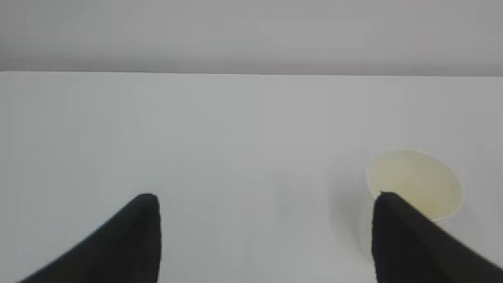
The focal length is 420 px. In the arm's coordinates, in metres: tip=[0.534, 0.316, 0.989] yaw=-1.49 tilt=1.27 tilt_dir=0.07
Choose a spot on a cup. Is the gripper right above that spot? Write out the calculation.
Cup: pixel (412, 183)
Going straight down, the gripper lands: below the picture
Error right in the picture ~ 0.131 m
Error up in the picture ~ 0.162 m
Picture right, in the arm's axes = (cos(yaw), sin(yaw)) = (cos(-1.49), sin(-1.49)) = (0.081, -0.997)
Picture up, in the arm's axes = (-sin(yaw), cos(yaw)) = (0.997, 0.081)
Move = error right * picture right + error up * picture up = 0.131 * (0.081, -0.997) + 0.162 * (0.997, 0.081) = (0.172, -0.117) m
Goal = tip + move = (0.534, 0.316) + (0.172, -0.117) = (0.706, 0.199) m
Length of the move = sqrt(0.172**2 + (-0.117)**2) = 0.208 m
Lined up (within 0.02 m)? 0.208 >= 0.02, so no
